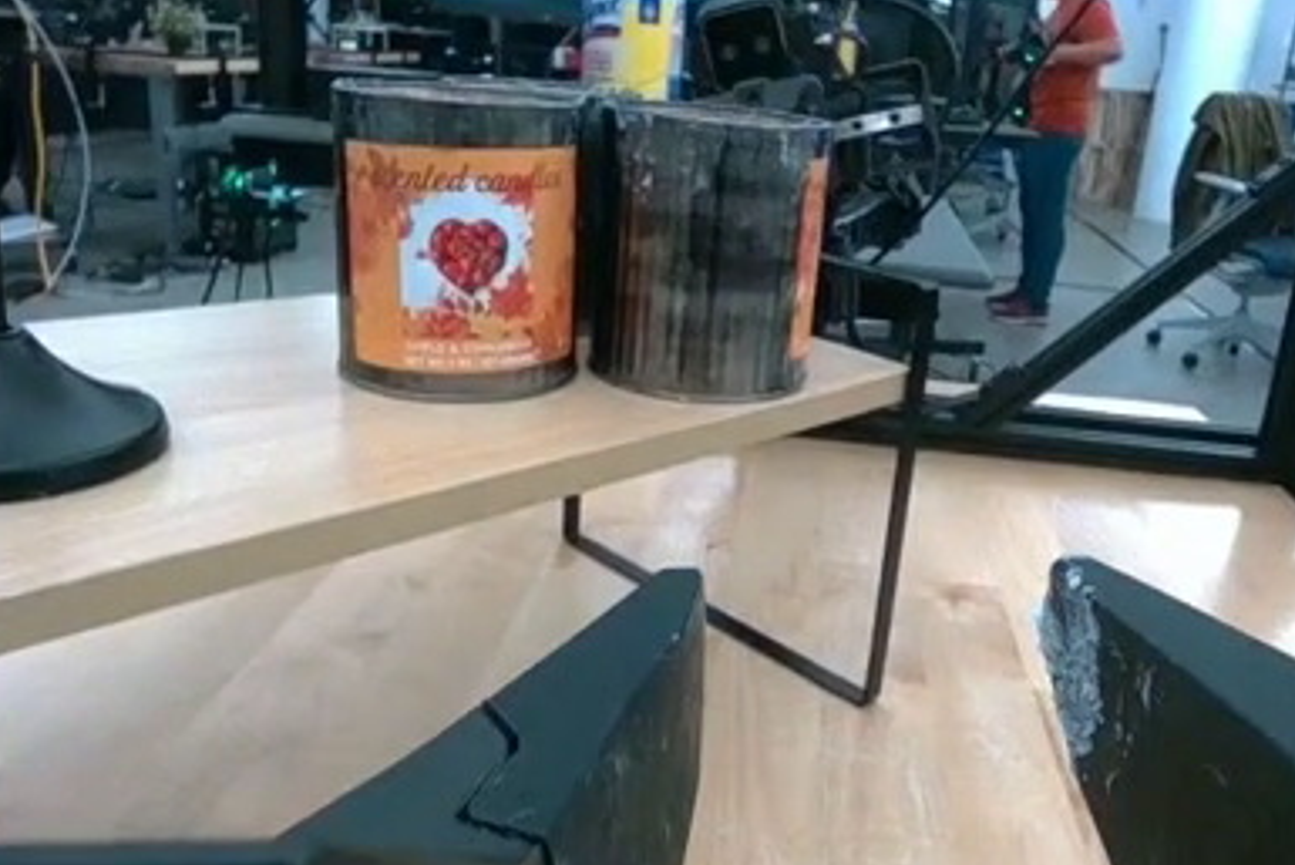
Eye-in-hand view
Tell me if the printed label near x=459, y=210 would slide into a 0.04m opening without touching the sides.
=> No.
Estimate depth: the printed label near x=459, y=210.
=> About 31.1cm.
